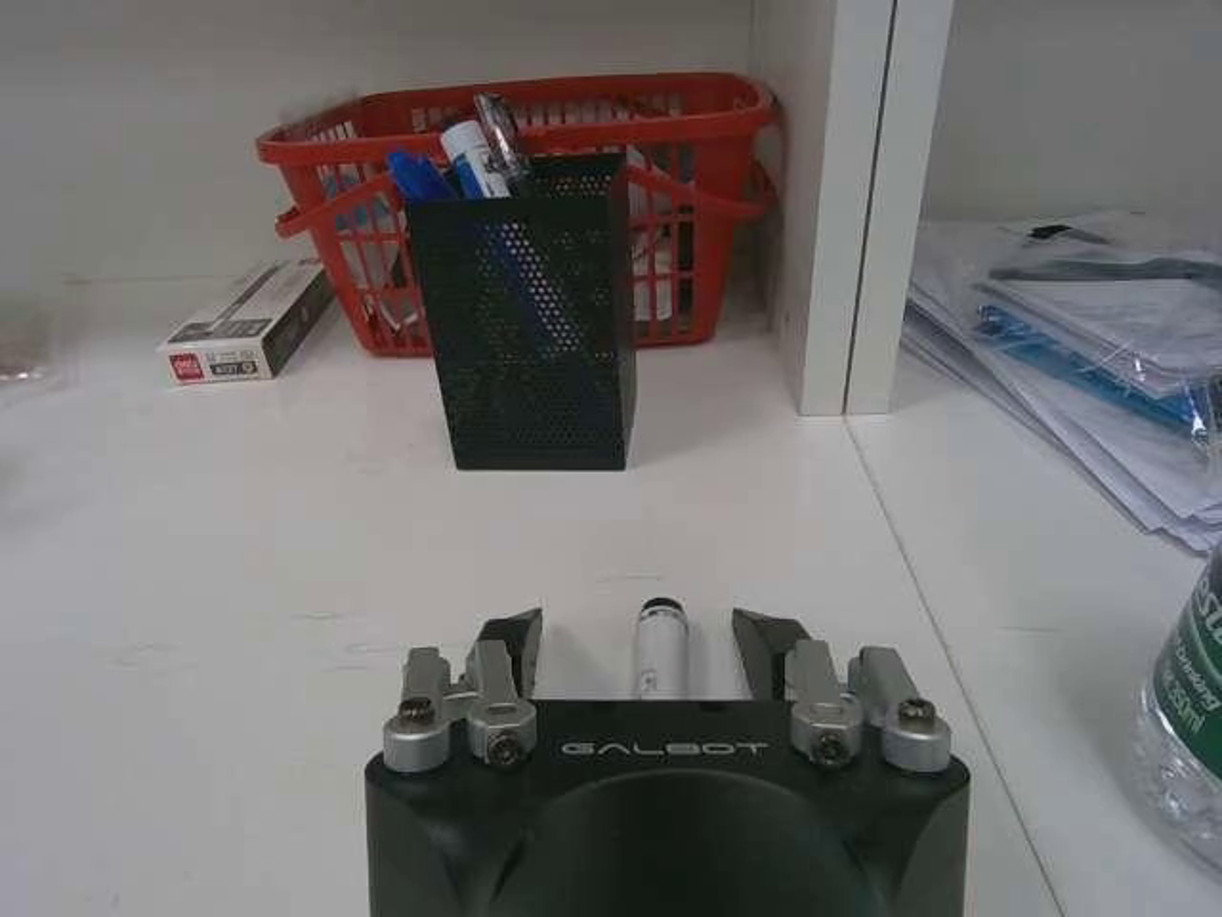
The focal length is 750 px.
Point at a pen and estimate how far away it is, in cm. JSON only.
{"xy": [657, 646], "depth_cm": 20.1}
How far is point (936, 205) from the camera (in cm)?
49.6
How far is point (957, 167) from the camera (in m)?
0.48
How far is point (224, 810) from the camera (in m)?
0.18
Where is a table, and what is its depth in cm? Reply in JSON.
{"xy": [230, 572], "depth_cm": 25.9}
